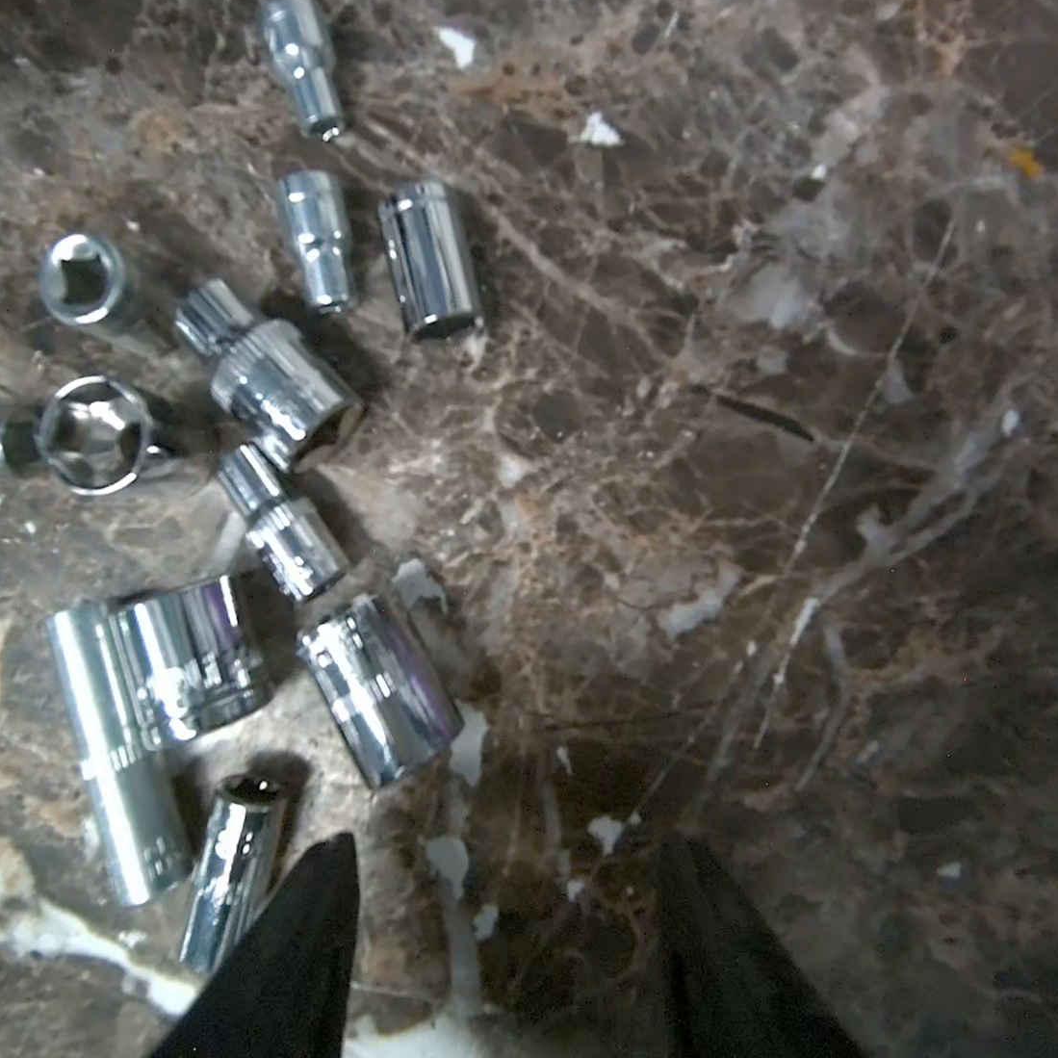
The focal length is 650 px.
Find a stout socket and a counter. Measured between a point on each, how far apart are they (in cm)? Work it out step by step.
Stout socket: pixel (380, 693), depth ≈ 9.5 cm
Counter: pixel (983, 503), depth ≈ 10.6 cm
Difference across the image ≈ 10.0 cm
Depth difference = 10.6 − 9.5 = 1.1 cm
Distance = √(difference across the image² + depth difference²) = √(10.0² + 1.1²) = 10.1 cm
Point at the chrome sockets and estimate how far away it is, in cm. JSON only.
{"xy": [282, 392], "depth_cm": 9.7}
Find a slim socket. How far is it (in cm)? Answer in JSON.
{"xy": [227, 873], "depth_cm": 10.1}
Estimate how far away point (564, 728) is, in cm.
10.8
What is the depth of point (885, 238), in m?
0.108
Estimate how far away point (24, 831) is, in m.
0.113
